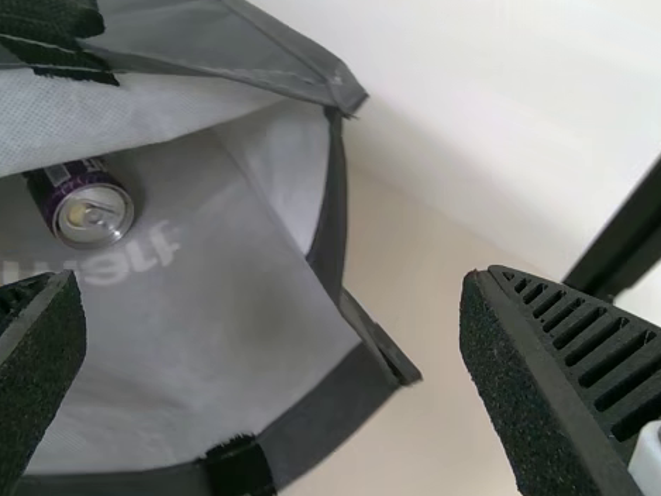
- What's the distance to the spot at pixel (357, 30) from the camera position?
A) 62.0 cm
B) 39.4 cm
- B
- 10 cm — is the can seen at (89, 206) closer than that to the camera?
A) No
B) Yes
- A
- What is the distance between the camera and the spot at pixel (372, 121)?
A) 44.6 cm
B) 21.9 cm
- A
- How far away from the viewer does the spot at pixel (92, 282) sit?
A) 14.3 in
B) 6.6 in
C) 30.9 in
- A
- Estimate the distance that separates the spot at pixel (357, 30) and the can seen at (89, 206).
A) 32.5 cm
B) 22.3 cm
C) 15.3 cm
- B
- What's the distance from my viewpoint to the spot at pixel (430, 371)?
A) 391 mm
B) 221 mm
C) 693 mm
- A
